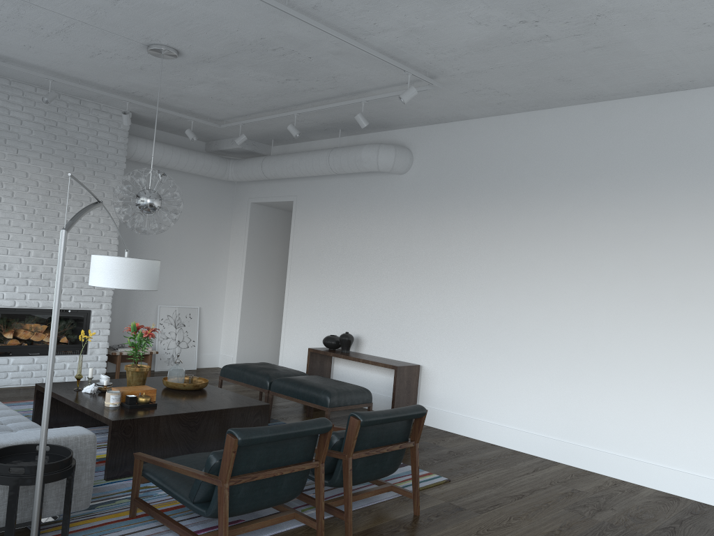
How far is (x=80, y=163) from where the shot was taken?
6.97 meters

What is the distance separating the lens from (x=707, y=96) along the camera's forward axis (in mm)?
4907

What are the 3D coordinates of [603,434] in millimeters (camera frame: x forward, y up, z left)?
(5260, -1415, -2097)

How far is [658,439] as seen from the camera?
496 centimetres

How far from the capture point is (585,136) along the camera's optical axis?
18.3 feet

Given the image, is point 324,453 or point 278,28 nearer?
point 324,453

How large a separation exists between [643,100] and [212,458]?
14.8 ft

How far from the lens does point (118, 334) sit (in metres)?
8.01

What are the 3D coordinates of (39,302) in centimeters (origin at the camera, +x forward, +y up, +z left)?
(674, -38, 346)

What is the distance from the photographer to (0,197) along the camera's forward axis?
21.0 feet

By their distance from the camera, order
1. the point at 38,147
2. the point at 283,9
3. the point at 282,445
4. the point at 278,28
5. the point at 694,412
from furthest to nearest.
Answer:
the point at 38,147
the point at 694,412
the point at 278,28
the point at 283,9
the point at 282,445

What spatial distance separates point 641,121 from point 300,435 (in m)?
4.00

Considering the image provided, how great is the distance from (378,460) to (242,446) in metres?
1.15

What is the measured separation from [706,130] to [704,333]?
1.60 metres

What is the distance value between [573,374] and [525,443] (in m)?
0.81

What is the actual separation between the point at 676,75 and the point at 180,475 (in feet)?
14.7

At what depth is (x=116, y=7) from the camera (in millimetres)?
4378

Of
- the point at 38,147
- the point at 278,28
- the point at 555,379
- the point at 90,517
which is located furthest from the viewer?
the point at 38,147

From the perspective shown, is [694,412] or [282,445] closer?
[282,445]

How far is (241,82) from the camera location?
19.2 ft

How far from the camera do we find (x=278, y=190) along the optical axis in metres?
8.51

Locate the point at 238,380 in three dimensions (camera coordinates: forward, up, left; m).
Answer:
(6.33, -1.15, 1.21)
